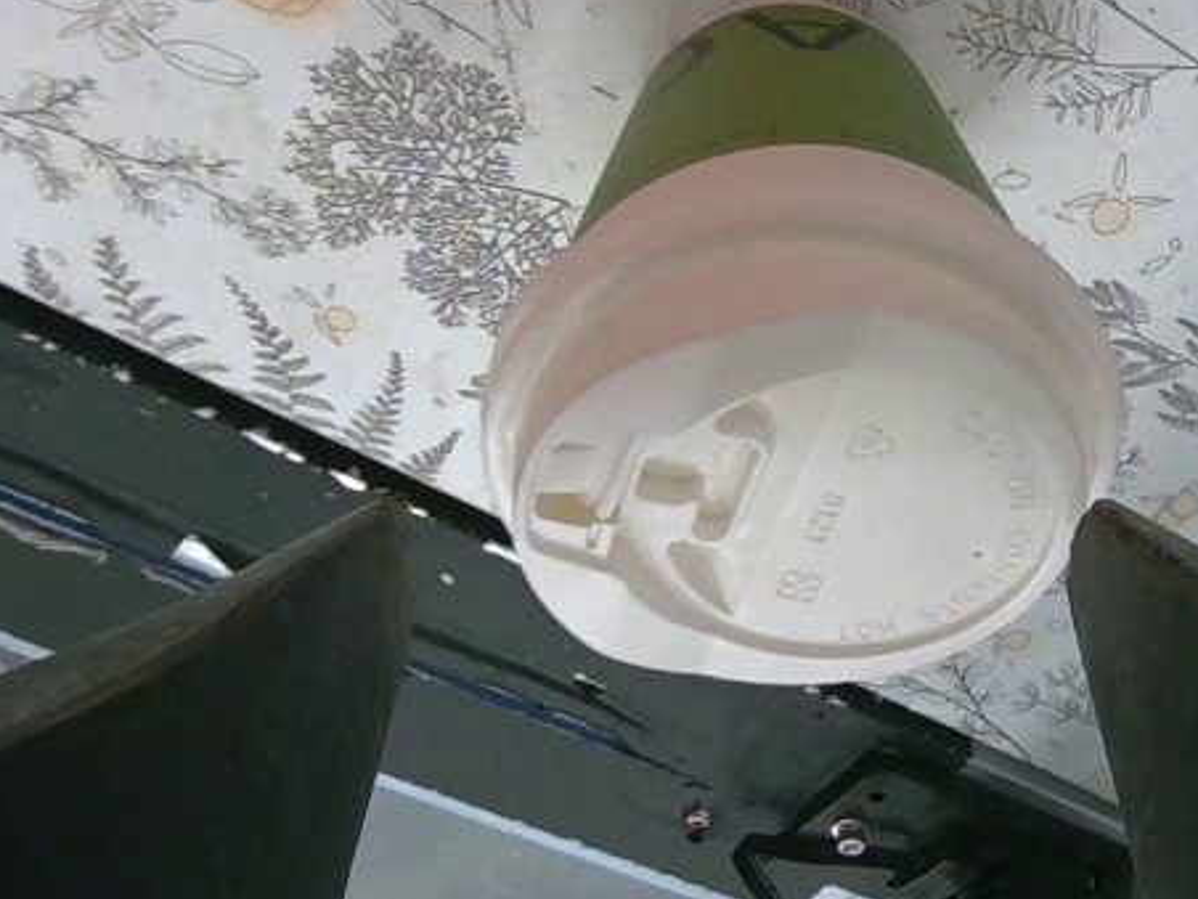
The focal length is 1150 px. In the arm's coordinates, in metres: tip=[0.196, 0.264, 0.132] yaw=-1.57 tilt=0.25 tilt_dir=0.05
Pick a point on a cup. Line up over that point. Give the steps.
Cup: at (807, 401)
Spot straight below the gripper: (740, 476)
Gap right in the picture ≈ 0.009 m
Gap up in the picture ≈ 0.014 m
Picture right, in the arm's axes = (cos(yaw), sin(yaw)) = (cos(-1.57), sin(-1.57)) = (0.001, -1.000)
Picture up, in the arm's axes = (-sin(yaw), cos(yaw)) = (1.000, 0.001)
Move = gap right · picture right + gap up · picture up = 0.009 · (0.001, -1.000) + 0.014 · (1.000, 0.001) = (0.014, -0.009) m
Target = tip + move = (0.196, 0.264) + (0.014, -0.009) = (0.210, 0.255) m
Length of the move = √(0.014² + (-0.009)²) = 0.017 m
Lined up to begin with (within 0.02 m)? 0.017 < 0.02, so yes
